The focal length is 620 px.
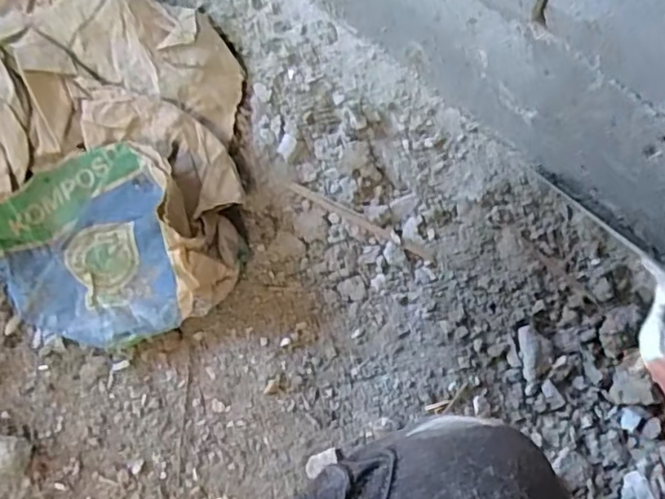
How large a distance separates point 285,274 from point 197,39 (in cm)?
22.7

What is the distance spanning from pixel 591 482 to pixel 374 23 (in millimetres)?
416

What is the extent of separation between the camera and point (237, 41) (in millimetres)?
594

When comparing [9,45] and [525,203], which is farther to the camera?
[9,45]

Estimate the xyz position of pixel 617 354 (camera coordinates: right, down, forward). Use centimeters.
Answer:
(23.6, 8.7, 49.0)

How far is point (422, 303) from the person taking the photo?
522mm

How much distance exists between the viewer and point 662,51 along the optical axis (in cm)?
31.1

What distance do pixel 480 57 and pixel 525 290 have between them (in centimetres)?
19.2

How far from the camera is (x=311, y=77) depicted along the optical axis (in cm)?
56.4

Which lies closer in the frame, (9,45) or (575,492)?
(575,492)

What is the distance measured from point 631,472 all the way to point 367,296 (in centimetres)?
26.6

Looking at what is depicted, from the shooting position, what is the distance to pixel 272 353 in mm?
531

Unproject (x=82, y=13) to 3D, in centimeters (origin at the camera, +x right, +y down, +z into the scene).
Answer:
(-22.3, -21.2, 58.7)

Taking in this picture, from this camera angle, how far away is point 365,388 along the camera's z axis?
50.9cm

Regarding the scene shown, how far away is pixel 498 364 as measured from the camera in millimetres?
503

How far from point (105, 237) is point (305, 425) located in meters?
0.234

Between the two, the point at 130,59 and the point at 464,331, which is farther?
the point at 130,59

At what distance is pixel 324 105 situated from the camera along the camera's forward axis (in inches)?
22.11

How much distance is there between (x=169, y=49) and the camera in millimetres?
575

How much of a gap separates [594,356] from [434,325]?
13.6cm

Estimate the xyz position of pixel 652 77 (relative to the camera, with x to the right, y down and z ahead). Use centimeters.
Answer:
(17.8, -9.6, 33.3)
